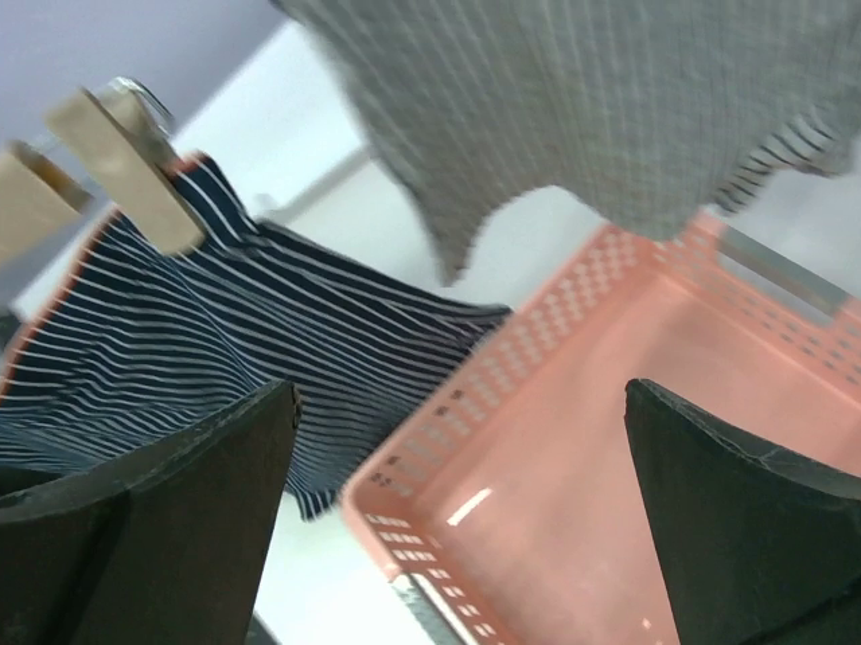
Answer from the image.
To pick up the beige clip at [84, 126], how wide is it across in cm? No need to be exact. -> About 2cm.
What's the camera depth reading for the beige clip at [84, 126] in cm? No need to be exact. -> About 18cm.
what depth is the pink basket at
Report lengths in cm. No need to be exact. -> About 41cm.
